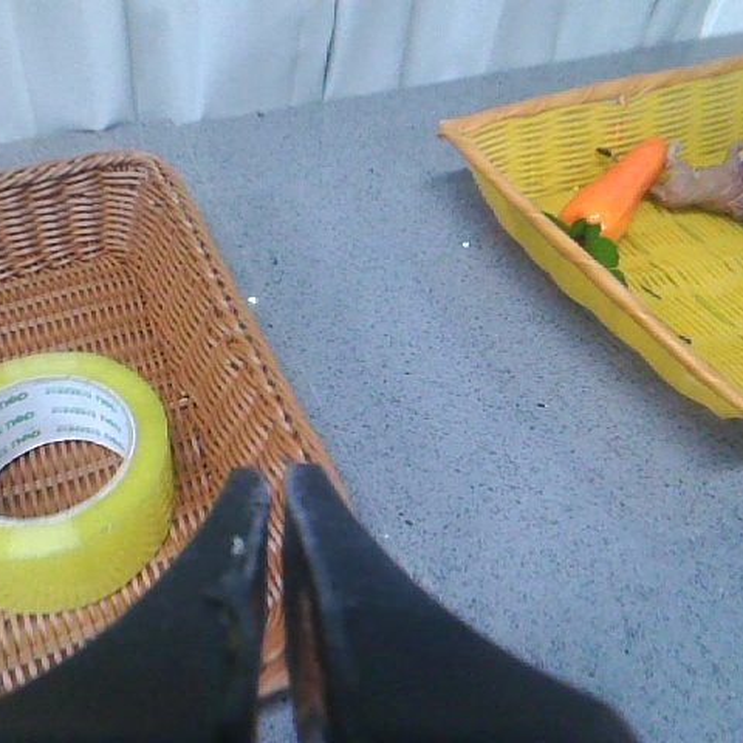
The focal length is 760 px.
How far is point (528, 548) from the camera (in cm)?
37.9
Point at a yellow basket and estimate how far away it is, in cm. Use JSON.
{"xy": [691, 310], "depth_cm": 49.1}
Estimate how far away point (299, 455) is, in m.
0.331
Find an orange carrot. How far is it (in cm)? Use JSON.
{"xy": [607, 202], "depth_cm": 50.0}
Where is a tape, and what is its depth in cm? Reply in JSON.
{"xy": [61, 561], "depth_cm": 30.6}
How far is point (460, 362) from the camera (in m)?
0.463
